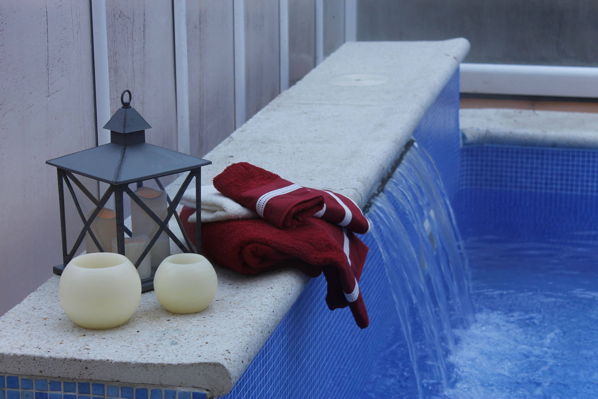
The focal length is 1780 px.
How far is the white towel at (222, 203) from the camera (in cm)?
337.1
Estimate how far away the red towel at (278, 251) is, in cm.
331.1
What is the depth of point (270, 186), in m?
3.367
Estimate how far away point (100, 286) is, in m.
3.046
